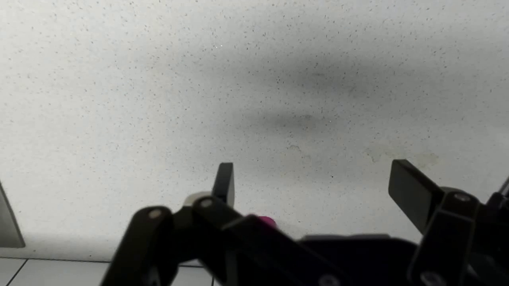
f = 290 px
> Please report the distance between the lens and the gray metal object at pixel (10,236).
23.5 inches.
